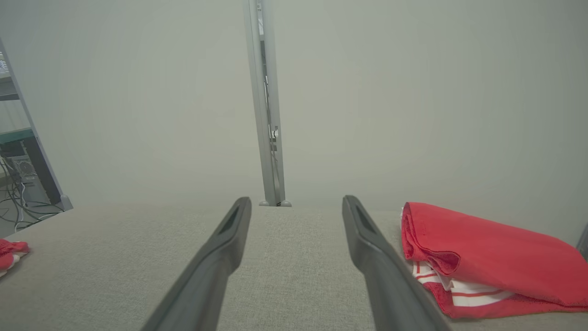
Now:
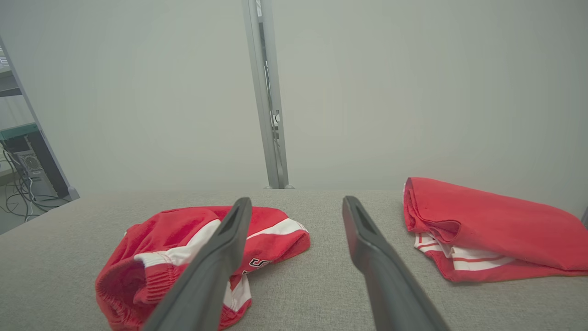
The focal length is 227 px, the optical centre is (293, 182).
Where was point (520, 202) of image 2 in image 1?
[519, 231]
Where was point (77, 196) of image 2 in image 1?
[69, 204]
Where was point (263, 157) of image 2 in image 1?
[260, 171]
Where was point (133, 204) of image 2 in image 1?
[124, 219]
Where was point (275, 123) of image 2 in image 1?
[274, 135]
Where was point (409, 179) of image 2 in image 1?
[407, 204]
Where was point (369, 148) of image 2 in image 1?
[366, 166]
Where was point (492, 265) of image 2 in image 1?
[492, 299]
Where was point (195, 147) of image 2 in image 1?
[192, 159]
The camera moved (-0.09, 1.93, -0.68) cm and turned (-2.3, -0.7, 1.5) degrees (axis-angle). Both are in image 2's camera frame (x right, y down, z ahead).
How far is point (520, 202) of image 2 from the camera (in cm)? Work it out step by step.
Match in image 1: (519, 231)
Lens distortion: too large to triangulate
Depth by eye ≈ 30.7 cm
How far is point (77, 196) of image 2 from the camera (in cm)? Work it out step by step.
Match in image 1: (69, 204)
Lens distortion: too large to triangulate
Depth by eye ≈ 100.4 cm
